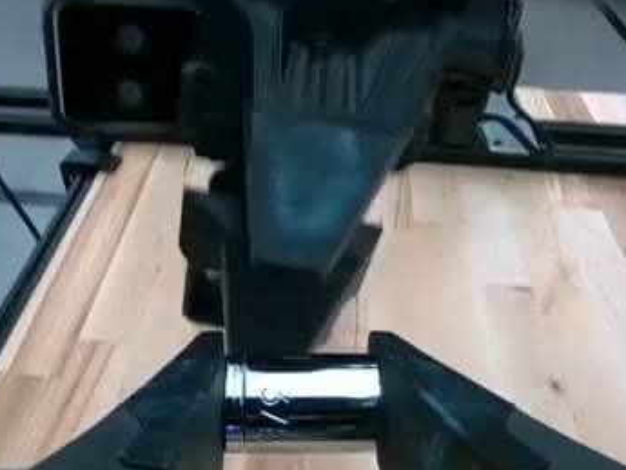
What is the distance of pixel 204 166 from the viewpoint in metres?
0.61

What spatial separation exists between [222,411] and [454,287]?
0.43 meters

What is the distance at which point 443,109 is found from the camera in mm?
600

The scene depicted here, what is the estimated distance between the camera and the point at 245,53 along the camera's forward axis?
0.13 metres

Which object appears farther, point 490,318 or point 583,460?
point 490,318

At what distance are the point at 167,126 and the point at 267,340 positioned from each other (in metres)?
0.09

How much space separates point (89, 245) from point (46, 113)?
0.23 metres

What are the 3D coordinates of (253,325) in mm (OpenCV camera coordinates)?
(-13, 20, 125)

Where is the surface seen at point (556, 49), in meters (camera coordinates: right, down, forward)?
(1.125, -0.867, 2.931)

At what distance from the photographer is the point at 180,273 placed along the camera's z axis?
0.48 metres

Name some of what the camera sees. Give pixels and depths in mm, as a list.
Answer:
- shiny silver ratchet [298,403]: 94 mm

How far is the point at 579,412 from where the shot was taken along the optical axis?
1.368 ft

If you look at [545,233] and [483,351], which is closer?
[483,351]

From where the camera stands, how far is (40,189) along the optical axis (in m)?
1.76

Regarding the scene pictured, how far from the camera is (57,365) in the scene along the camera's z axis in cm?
40.3

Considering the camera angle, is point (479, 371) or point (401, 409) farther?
point (479, 371)

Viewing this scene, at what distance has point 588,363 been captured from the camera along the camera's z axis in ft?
1.47
